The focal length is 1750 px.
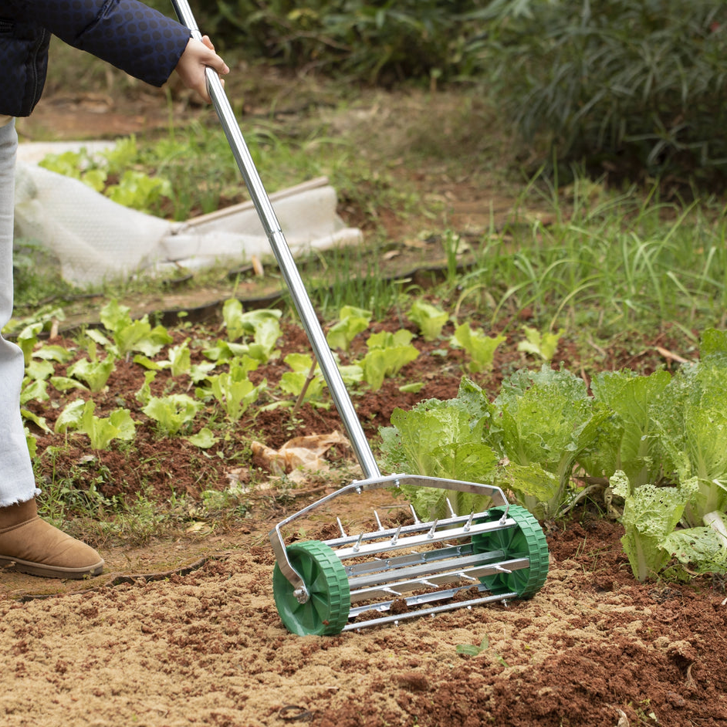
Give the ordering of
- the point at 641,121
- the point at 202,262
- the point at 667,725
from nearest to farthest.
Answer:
the point at 667,725, the point at 202,262, the point at 641,121

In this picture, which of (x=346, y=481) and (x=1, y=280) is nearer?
(x=1, y=280)

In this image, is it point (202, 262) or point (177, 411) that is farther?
point (202, 262)

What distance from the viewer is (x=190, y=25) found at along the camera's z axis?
14.2 ft

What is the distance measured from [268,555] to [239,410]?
153cm

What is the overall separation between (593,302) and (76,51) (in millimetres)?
10834

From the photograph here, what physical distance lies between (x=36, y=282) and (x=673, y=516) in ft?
15.1

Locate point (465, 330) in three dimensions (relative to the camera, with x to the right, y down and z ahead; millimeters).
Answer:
(381, -122, 6506)

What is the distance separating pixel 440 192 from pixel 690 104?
1.80m

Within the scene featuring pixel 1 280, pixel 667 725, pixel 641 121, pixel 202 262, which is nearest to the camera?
pixel 667 725

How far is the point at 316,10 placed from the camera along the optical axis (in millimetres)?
16330

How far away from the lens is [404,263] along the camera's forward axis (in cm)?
897

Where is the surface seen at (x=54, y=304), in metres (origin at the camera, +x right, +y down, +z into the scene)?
(-1.36, -0.26, 7.67)

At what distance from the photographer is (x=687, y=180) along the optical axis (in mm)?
11851

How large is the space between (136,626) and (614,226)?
5236mm

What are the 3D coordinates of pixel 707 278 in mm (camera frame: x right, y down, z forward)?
(1453, -357, 7374)

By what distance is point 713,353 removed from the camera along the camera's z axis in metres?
5.20

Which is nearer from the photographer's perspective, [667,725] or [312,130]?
[667,725]

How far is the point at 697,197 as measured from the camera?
10.5 m

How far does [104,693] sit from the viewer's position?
3193mm

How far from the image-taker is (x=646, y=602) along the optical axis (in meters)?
3.82

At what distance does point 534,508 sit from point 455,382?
1907 millimetres

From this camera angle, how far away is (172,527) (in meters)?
4.85
